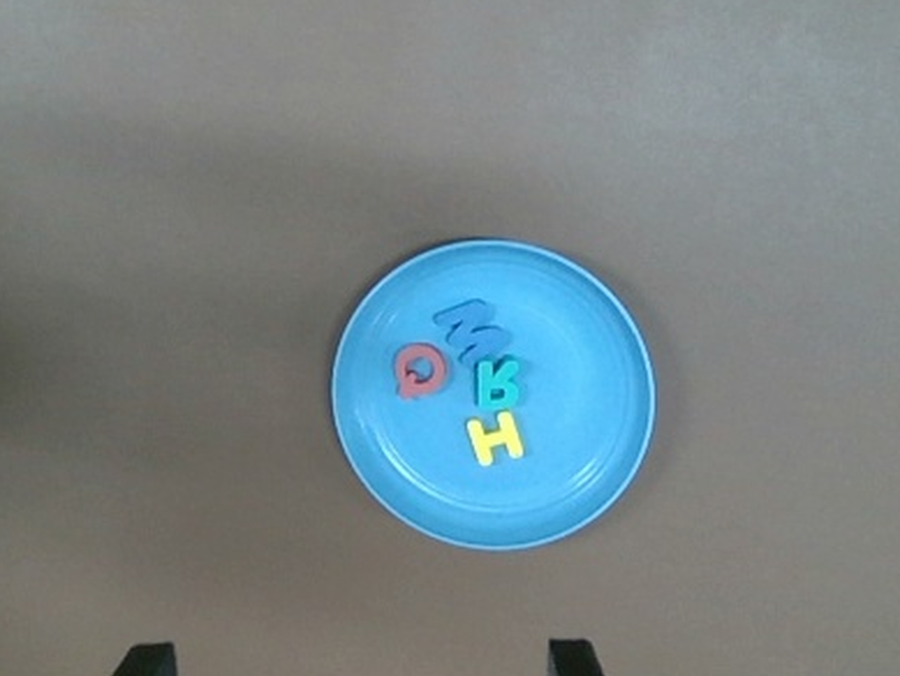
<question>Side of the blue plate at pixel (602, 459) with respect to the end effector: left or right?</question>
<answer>right</answer>
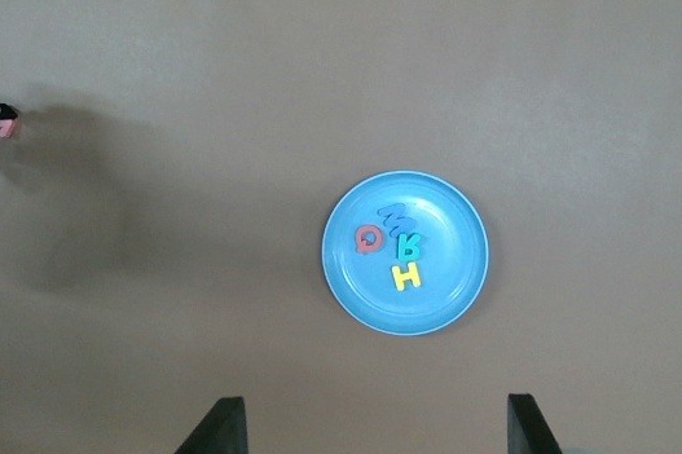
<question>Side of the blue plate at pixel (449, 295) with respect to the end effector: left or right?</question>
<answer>right</answer>
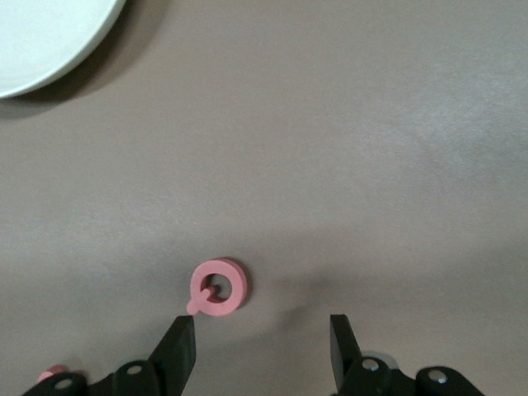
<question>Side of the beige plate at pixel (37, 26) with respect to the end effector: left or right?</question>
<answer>left</answer>
